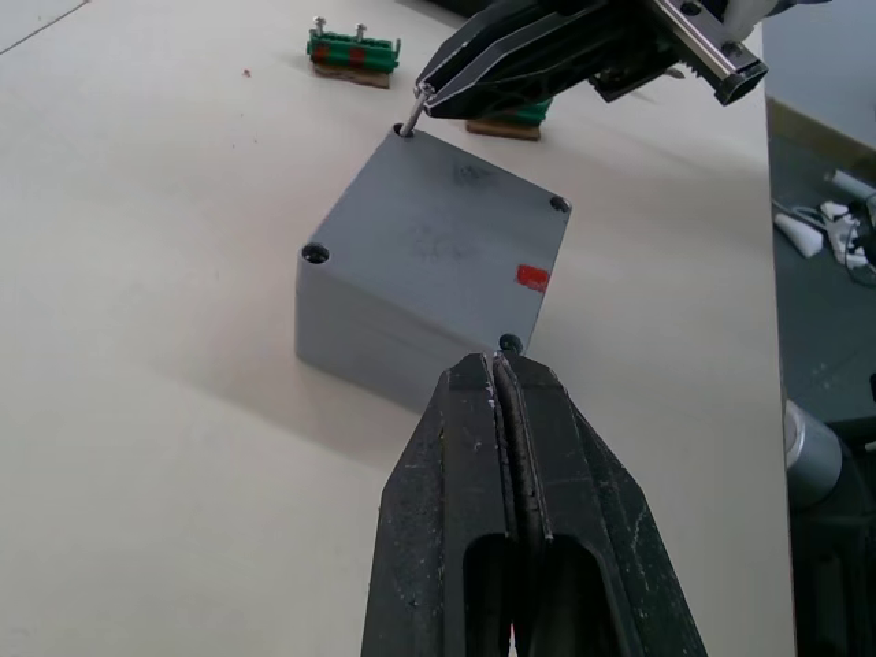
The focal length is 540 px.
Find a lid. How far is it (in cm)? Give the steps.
Pixel: (445, 226)
Opposite edges: (346, 191), (546, 285)
Apparent size = sqrt((546 - 346)^2 + (285 - 191)^2) = 221 px
Physical size: about 6.6 cm
Depth = focal length * physical size / apparent size = 540 * 6.6 / 221 = 16.1 cm
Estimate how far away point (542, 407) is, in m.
0.074
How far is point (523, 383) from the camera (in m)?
0.079
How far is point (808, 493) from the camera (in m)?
0.348
